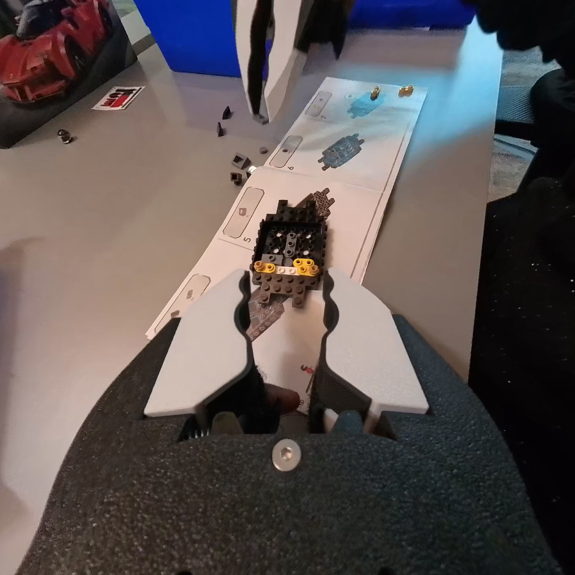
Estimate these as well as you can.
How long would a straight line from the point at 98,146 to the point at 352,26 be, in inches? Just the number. 17.2
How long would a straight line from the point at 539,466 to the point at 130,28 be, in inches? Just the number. 33.7
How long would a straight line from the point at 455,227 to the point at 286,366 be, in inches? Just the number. 6.7
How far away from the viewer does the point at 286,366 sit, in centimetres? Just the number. 15.3
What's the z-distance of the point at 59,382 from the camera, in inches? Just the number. 6.4
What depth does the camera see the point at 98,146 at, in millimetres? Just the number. 297
